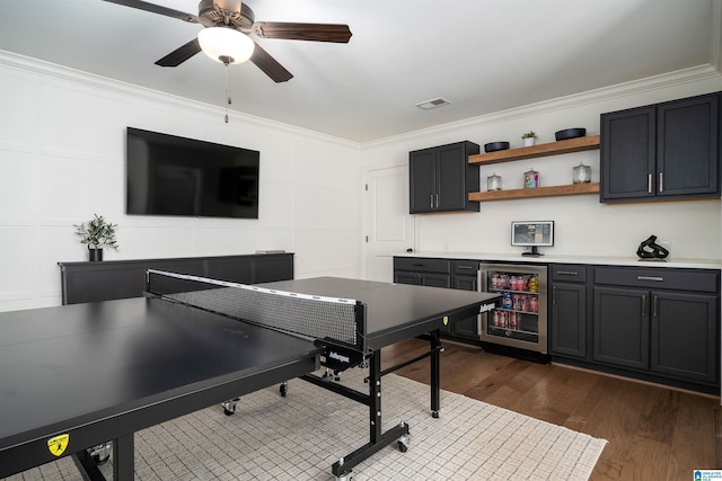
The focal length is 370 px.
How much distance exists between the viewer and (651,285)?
3127mm

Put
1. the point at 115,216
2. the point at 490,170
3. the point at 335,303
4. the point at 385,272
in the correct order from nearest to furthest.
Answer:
the point at 335,303 < the point at 115,216 < the point at 490,170 < the point at 385,272

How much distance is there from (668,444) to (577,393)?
77 centimetres

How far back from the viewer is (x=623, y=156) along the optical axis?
3457 millimetres

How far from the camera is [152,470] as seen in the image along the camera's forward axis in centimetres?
203

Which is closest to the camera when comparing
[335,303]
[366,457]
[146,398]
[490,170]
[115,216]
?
[146,398]

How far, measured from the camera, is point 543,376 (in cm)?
339

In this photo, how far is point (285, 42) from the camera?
2891 millimetres

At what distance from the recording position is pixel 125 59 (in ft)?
10.5

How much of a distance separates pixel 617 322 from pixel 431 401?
6.36 ft

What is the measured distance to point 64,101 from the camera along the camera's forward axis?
3.43 metres

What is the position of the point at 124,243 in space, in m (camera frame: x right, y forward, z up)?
(-2.38, 3.76, -0.03)

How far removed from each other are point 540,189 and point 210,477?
391 cm

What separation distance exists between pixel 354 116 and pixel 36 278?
3677 millimetres

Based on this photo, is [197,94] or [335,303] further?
[197,94]

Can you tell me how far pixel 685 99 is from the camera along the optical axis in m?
3.16

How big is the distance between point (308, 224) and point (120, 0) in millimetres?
3715

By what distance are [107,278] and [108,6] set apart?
7.11 ft

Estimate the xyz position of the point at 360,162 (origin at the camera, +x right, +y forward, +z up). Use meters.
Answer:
(-0.01, 6.24, 1.31)

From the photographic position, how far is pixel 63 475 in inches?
77.6

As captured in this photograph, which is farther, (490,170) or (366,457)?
(490,170)

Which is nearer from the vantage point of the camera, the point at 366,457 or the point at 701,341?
the point at 366,457

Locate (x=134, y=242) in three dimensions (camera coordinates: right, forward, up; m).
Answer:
(-2.32, 3.82, -0.02)
